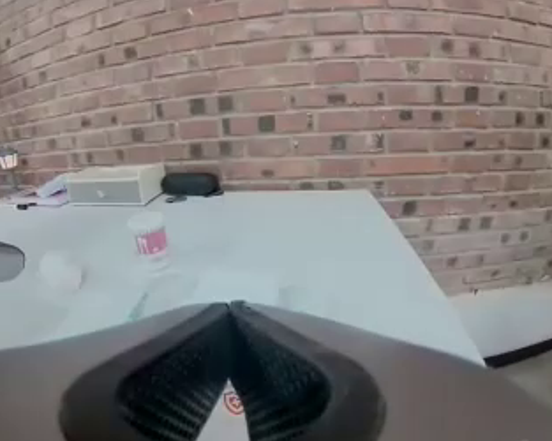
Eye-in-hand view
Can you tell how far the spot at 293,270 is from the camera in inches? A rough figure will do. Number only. 14
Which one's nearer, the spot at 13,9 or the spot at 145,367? spot at 145,367
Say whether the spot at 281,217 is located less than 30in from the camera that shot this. Yes
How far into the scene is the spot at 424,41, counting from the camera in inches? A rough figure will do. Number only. 21
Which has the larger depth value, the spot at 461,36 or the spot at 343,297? spot at 461,36
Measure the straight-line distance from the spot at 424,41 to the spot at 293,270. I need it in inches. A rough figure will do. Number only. 24
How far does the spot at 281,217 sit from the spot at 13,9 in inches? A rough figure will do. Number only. 46
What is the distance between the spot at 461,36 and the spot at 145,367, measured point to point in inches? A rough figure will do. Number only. 33
